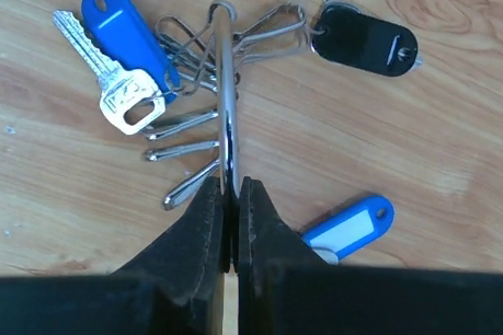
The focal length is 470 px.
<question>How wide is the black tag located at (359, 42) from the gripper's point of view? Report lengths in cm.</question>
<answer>2.1 centimeters</answer>
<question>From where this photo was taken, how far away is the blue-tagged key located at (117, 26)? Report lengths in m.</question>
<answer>0.165 meters</answer>
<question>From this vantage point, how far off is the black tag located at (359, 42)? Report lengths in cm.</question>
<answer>19.5 centimeters</answer>
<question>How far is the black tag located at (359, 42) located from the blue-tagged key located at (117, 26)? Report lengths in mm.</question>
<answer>98 millimeters</answer>
